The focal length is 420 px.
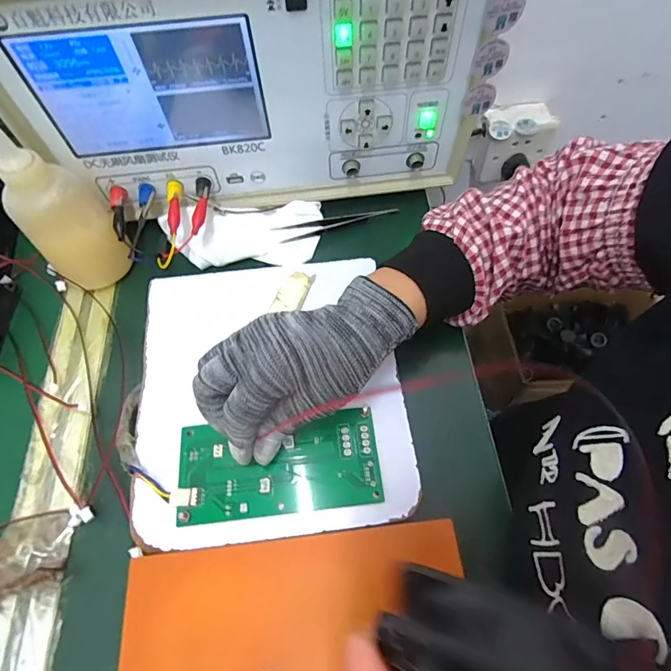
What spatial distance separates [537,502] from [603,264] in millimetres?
165

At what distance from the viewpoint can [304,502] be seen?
280mm

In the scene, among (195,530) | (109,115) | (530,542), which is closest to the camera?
(530,542)

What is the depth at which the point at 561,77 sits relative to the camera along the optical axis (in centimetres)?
51.8

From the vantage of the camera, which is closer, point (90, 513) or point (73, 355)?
point (90, 513)

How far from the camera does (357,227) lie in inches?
15.86

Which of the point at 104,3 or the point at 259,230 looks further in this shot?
the point at 259,230

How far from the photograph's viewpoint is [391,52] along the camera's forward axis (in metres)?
0.293

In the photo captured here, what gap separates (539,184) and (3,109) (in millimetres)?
390

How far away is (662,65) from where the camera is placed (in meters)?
0.516

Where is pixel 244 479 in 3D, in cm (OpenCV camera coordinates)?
(-6.1, 9.7, 28.5)

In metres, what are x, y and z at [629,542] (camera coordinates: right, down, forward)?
(0.134, 0.094, 0.191)

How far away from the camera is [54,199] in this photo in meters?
0.308

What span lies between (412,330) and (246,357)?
11.1 centimetres

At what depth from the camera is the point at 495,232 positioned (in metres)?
0.300

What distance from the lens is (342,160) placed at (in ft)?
1.224

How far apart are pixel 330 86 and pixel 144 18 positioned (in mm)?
127

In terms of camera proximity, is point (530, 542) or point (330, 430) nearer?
point (530, 542)

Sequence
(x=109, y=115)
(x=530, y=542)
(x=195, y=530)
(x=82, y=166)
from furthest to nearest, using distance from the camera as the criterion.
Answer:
1. (x=82, y=166)
2. (x=109, y=115)
3. (x=195, y=530)
4. (x=530, y=542)

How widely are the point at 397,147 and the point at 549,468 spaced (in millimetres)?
282

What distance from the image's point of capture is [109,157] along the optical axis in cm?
34.6

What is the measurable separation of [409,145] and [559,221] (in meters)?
0.143

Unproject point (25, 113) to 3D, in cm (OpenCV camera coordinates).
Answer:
(-22.5, -16.1, 30.8)
